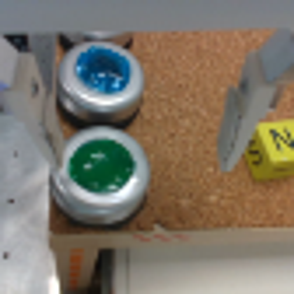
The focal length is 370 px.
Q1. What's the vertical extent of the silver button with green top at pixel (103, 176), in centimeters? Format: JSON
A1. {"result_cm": 4.2}

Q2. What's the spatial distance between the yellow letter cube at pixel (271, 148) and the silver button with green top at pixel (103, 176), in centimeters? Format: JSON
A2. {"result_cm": 13.2}

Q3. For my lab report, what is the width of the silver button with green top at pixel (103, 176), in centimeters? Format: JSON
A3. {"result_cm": 6.3}

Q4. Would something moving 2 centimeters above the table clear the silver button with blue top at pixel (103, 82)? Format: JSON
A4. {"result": false}

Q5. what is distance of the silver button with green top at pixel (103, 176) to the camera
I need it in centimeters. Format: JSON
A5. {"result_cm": 24.1}

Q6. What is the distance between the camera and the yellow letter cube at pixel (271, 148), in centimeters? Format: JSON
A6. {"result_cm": 28.3}

